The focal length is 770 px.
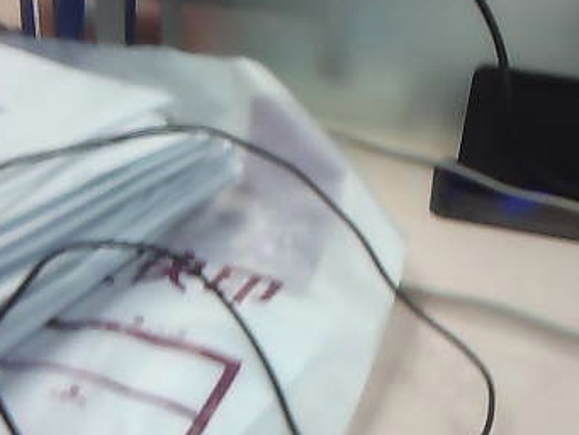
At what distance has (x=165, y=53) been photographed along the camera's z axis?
51.7 centimetres

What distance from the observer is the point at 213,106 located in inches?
20.19

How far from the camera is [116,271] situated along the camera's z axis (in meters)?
0.396

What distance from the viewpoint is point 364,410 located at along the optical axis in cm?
36.5

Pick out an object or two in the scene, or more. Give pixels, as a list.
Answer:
- thin black wire (264, 355)

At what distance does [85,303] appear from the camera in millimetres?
372

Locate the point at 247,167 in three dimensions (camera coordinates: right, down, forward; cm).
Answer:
(-2.6, -3.1, 48.6)

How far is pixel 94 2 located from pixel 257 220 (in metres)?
0.244

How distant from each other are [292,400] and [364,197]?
0.483 ft

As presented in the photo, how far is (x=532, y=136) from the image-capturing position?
621 mm

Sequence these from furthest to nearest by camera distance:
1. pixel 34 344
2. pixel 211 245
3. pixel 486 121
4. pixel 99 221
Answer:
pixel 486 121 > pixel 211 245 > pixel 99 221 > pixel 34 344

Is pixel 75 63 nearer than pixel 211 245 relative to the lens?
No

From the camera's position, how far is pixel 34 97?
1.483 feet

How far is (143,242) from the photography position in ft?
1.303

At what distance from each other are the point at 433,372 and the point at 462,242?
0.152 metres

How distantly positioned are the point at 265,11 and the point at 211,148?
0.279 metres

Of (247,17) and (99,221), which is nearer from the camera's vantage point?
(99,221)

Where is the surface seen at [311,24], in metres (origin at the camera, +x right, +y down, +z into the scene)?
(0.019, -0.167, 0.668)
